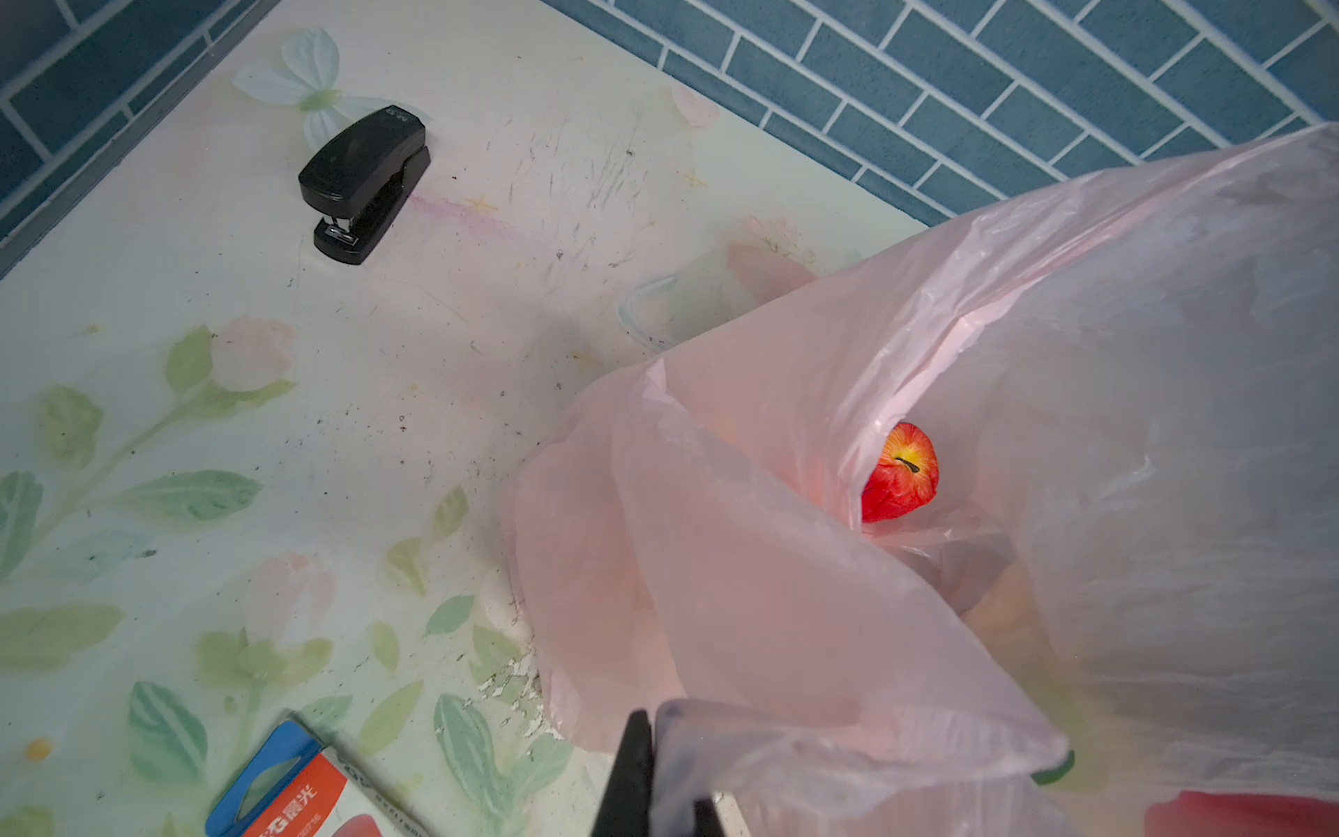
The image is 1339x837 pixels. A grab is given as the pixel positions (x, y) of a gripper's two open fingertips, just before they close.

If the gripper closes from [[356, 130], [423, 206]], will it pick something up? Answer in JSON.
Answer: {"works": true}

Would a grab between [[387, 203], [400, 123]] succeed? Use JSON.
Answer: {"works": false, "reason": "finger_hits_object"}

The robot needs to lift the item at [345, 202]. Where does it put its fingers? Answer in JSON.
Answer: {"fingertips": [[301, 165], [424, 218]]}

